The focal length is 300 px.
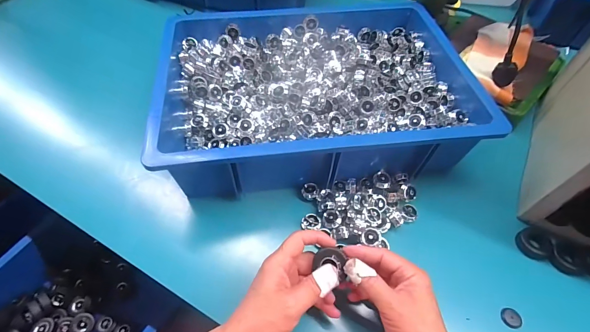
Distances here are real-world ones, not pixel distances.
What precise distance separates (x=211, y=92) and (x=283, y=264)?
1.019ft

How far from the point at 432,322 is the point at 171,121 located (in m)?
0.428

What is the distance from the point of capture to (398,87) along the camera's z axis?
51.6 cm

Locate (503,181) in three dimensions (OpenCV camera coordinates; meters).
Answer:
(0.384, 0.028, 0.562)

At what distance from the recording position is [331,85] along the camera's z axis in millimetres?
473

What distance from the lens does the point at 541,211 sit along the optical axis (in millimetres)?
413

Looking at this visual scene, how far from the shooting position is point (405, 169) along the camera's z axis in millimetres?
453

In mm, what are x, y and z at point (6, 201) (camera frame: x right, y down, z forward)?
(-910, 112, 950)

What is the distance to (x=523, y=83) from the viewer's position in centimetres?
54.4

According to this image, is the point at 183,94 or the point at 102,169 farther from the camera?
the point at 102,169

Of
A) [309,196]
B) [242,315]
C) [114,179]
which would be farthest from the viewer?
[114,179]

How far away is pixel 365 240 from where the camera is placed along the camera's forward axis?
38.1 centimetres

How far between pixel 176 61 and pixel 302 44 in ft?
0.709

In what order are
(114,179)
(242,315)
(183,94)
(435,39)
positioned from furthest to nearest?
(114,179)
(435,39)
(183,94)
(242,315)

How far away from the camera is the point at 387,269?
12.65 inches

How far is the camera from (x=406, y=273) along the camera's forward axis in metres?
0.310

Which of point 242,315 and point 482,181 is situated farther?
point 482,181

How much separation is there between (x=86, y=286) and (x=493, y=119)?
0.755 metres

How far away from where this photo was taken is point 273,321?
271 mm

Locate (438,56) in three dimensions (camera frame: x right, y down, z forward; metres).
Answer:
(0.244, -0.187, 0.516)

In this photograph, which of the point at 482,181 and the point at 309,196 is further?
the point at 482,181

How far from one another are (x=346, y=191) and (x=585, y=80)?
15.42 inches

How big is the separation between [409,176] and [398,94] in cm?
14.7
